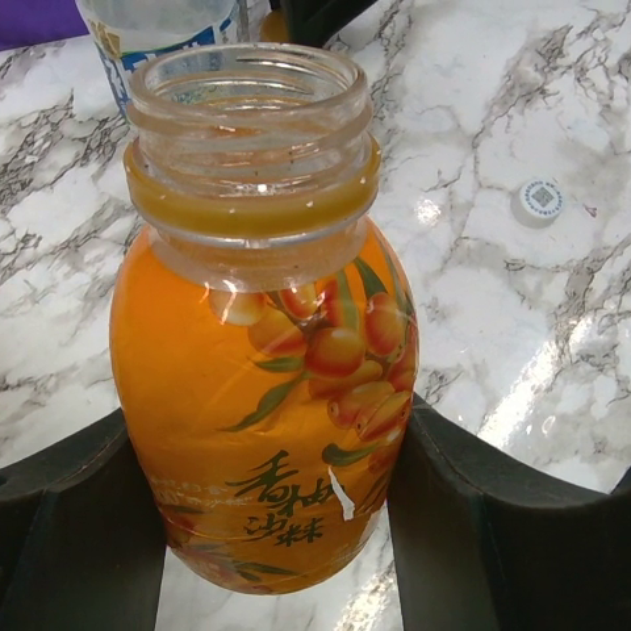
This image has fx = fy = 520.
By true physical size, the smaller of the bottle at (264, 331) and the white cap at (539, 200) is the white cap.
If the robot picked up the bottle, it would carry it to the white cap at (539, 200) by moving it to the right in the frame.
the bottle is the destination; in depth from the camera, the white cap at (539, 200) goes closer
Along the image's vertical axis, the white cap at (539, 200) is displaced from the bottle in this direction: up.
